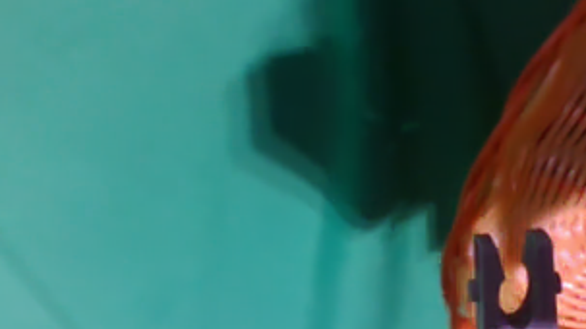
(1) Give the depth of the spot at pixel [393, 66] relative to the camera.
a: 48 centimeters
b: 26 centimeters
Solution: b
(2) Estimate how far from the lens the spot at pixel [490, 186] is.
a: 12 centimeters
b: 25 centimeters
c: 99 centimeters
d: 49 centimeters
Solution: b
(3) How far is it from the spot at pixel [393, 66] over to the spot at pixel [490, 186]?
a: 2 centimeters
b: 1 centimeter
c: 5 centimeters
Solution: c
